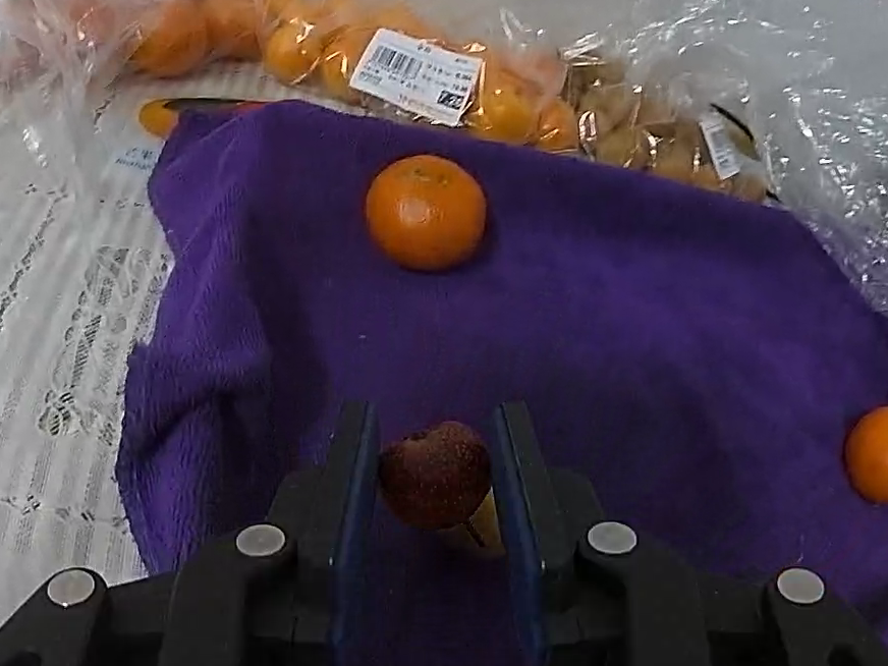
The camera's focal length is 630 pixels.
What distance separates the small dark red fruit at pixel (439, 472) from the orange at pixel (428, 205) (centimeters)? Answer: 11.3 cm
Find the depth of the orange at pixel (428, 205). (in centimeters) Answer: 20.8 cm
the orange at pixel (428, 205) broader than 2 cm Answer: yes
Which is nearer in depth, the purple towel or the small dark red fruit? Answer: the small dark red fruit
